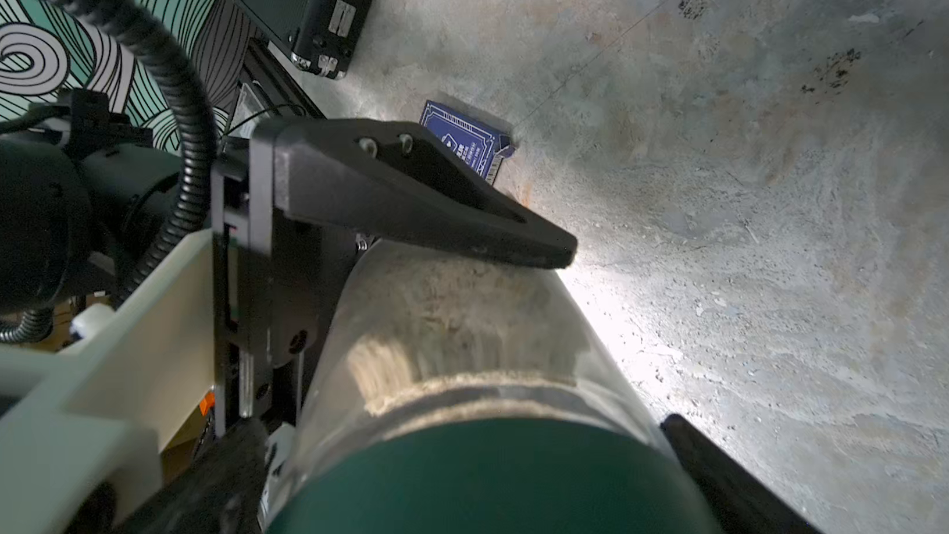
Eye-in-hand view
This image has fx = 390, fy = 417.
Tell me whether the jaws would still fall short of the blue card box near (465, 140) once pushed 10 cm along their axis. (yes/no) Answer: Yes.
